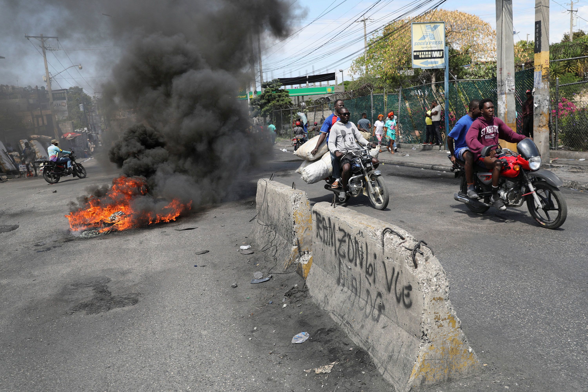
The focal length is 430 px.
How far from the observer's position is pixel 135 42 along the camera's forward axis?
12609mm

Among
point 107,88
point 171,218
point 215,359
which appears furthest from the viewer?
point 107,88

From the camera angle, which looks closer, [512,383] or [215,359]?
[512,383]

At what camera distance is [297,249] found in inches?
194

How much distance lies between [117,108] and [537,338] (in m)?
13.6

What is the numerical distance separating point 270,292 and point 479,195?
12.1 ft

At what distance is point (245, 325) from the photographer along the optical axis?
381 cm

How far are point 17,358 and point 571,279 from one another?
490 cm

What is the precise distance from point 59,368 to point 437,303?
281 cm

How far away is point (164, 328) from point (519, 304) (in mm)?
3066

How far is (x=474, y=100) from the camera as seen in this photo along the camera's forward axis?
6.95m

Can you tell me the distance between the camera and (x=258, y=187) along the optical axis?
6.60m

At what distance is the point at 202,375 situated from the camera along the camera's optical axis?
9.95 ft

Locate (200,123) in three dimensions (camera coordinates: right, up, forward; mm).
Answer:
(-2505, 1941, 11602)

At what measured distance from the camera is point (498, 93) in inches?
470

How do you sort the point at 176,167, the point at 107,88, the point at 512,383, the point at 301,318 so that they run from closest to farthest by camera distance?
the point at 512,383, the point at 301,318, the point at 176,167, the point at 107,88

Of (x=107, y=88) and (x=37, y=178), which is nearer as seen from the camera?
(x=107, y=88)

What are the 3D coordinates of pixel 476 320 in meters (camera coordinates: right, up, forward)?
(1.45, -0.99, 3.43)

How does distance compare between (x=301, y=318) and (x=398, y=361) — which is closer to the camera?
(x=398, y=361)

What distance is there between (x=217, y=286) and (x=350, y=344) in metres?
2.06

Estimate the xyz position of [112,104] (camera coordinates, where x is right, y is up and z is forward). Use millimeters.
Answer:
(-5824, 2935, 13828)

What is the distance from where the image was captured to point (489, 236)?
5.62 meters

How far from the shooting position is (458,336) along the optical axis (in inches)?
104
